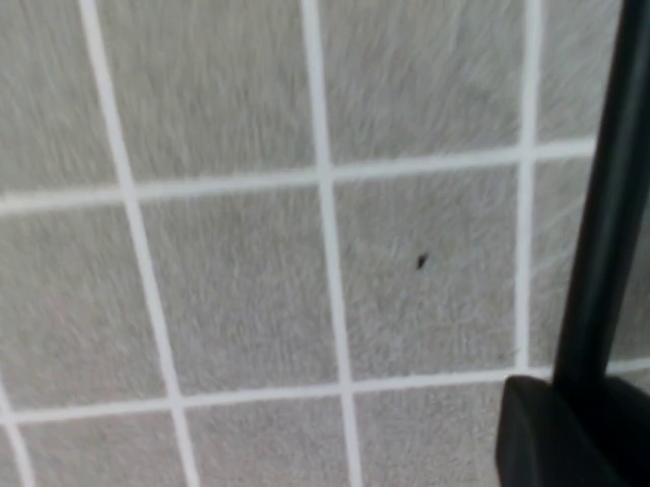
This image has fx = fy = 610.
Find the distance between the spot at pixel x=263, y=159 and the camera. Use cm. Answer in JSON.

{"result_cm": 11.7}

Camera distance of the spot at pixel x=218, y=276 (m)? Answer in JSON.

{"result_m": 0.124}

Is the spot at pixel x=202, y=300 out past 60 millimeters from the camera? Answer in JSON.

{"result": true}

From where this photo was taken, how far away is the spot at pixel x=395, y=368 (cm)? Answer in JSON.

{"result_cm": 13.4}

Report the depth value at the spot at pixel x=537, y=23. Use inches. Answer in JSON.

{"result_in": 4.4}

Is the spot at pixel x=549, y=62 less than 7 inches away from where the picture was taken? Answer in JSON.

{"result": true}

